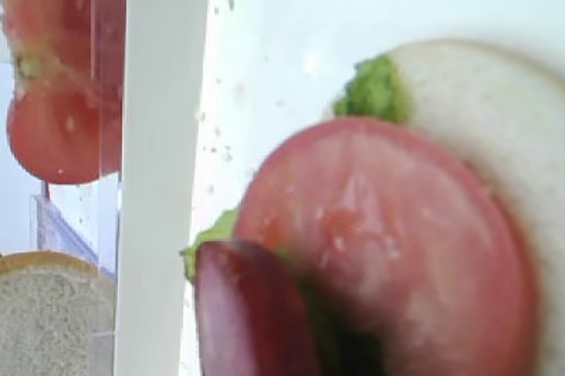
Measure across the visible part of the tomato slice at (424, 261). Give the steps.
Real size ≈ 3.2 cm
Edge pixels: (342, 320), (500, 207)
Apparent size = √((500 - 342)² + (320 - 207)²) = 194 px
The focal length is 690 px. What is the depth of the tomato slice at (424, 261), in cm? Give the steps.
Distance from the camera = focal length · real size / apparent size = 690 · 3.2 / 194 = 11.4 cm
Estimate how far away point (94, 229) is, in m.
0.350
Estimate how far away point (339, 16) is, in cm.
16.2
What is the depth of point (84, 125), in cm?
24.6
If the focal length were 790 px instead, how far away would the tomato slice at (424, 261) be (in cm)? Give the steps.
Distance from the camera = focal length · real size / apparent size = 790 · 3.2 / 194 = 13.0 cm
